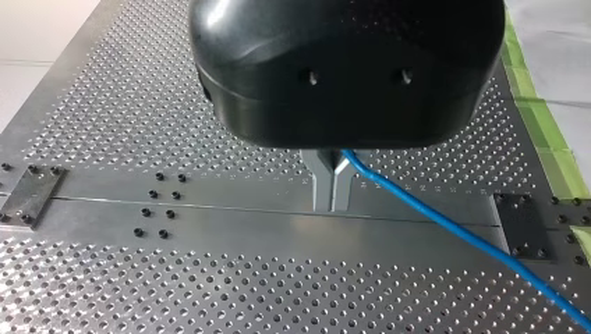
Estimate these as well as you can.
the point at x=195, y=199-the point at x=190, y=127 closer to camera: The point at x=195, y=199
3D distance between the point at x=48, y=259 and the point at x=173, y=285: 0.15 metres
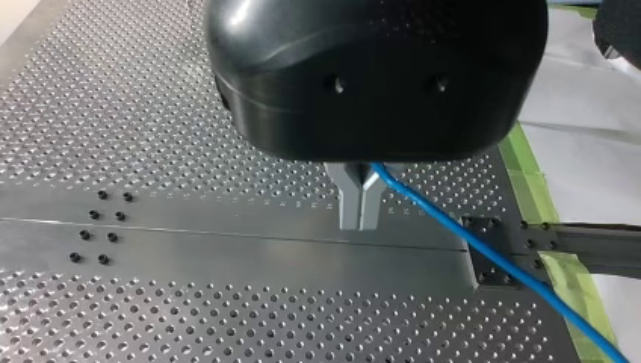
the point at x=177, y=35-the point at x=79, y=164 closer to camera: The point at x=79, y=164
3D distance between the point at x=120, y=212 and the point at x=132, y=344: 0.17 metres
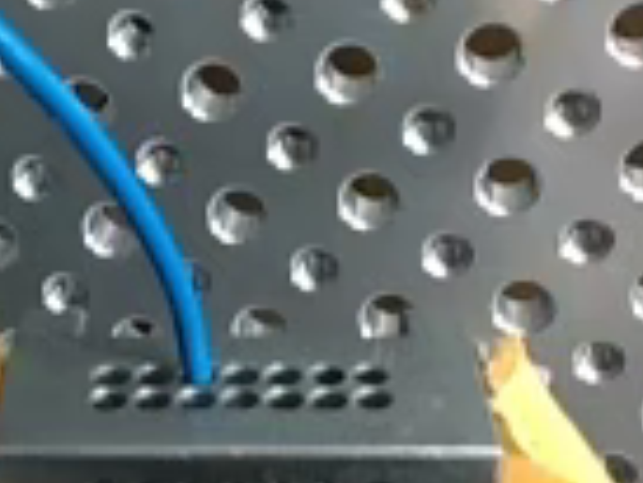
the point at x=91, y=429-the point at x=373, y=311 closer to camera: The point at x=91, y=429
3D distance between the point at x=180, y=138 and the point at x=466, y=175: 0.04 metres
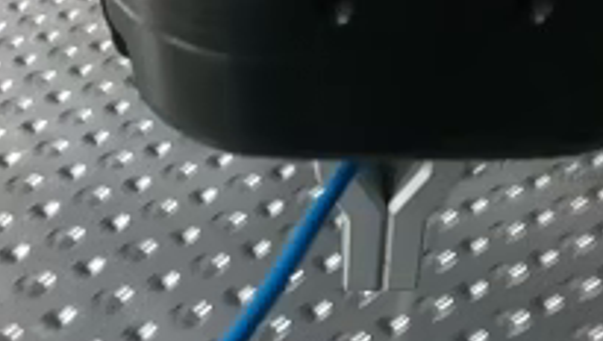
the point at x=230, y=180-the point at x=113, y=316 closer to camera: The point at x=113, y=316
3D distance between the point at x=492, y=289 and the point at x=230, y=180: 0.09 metres
